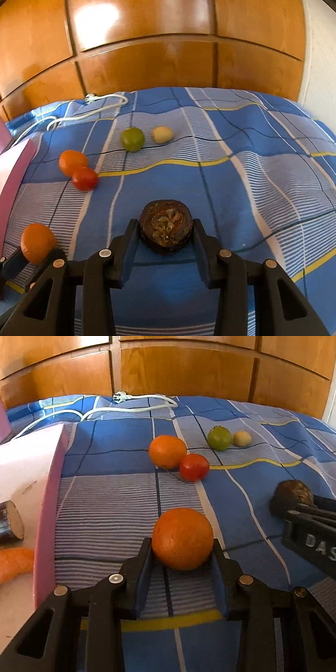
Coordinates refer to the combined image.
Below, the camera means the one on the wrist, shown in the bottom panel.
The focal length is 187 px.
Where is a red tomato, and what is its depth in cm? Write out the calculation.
Pixel: (194, 467)
Endpoints: (179, 465), (208, 470)
Span in pixels = √((208 − 179)² + (470 − 465)²) = 29 px
Physical span ≈ 2.9 cm
Depth = focal length × physical span / span in pixels = 187 × 2.9 / 29 = 18.7 cm
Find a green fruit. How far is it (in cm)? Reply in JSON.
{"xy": [219, 437], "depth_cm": 23.3}
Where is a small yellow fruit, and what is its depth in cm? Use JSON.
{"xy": [242, 438], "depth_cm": 25.0}
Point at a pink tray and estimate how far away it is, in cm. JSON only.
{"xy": [48, 501], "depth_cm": 12.1}
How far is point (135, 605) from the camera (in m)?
0.066
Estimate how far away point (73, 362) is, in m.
0.322
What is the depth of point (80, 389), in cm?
37.7
